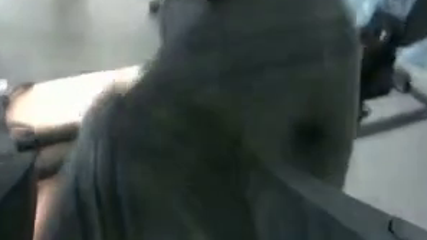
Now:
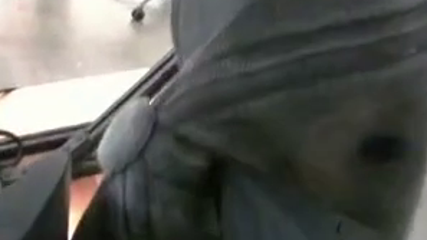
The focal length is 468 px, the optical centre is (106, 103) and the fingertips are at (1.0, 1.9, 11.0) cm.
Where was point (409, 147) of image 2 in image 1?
[331, 134]
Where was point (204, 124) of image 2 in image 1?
[163, 116]
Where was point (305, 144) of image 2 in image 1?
[247, 130]
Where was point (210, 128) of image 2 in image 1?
[168, 120]
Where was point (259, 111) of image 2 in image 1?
[208, 104]
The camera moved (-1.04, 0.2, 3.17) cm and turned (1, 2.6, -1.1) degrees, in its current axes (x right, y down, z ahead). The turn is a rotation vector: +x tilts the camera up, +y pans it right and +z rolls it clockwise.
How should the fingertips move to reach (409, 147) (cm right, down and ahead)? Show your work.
In image 1: (331, 134)
Lens distortion: small
With the camera's turn undone = (331, 134) rotated by (-1, -2.6, 1.1) degrees = (305, 146)
Disparity in x = 305 - 409 = -104 px
Pixels from centre = 305 - 106 = 199 px
Depth = (focal length · move right - pixels from centre · move ahead) / disparity = (468 · (-1.04) - 199 · 3.17) / (-104) = (-486.72 - 630.83) / (-104) = -1117.55 / (-104) = 10.7 cm
Right of the camera = (x - centre x) · depth / focal length = (409 - 106) · 10.7 / 468 = 6.9 cm
Down from the camera = (y - centre y) · depth / focal length = (147 - 103) · 10.7 / 468 = 1.0 cm
From the fingertips = (right, down, depth) - fingertips = (6.9, 1.0, 10.7) - (1.0, 1.9, 11.0) = (5.9, -0.9, -0.3) cm
Between the fingers? no
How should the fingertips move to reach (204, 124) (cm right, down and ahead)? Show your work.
In image 1: (163, 116)
Lens distortion: small
With the camera's turn undone = (163, 116) rotated by (-1, -2.6, 1.1) degrees = (141, 125)
Disparity in x = 141 - 204 = -63 px
Pixels from centre = 141 - 106 = 35 px
Depth = (focal length · move right - pixels from centre · move ahead) / disparity = (468 · (-1.04) - 35 · 3.17) / (-63) = (-486.72 - 110.95) / (-63) = -597.67 / (-63) = 9.5 cm
Right of the camera = (x - centre x) · depth / focal length = (204 - 106) · 9.5 / 468 = 2.0 cm
Down from the camera = (y - centre y) · depth / focal length = (124 - 103) · 9.5 / 468 = 0.4 cm
From the fingertips = (right, down, depth) - fingertips = (2.0, 0.4, 9.5) - (1.0, 1.9, 11.0) = (1.0, -1.5, -1.5) cm
Between the fingers? no
